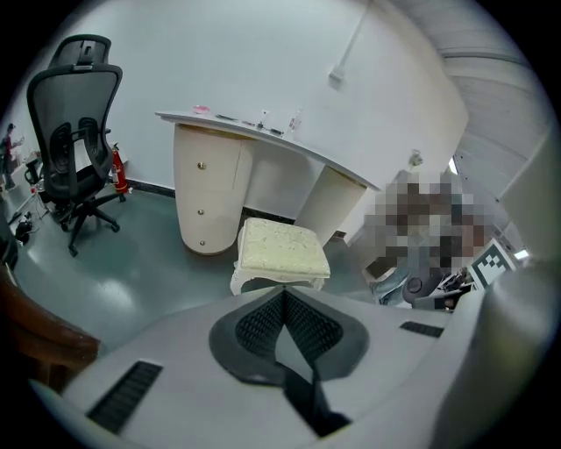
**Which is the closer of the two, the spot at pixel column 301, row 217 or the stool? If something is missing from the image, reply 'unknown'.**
the stool

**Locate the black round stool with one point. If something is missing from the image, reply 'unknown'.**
unknown

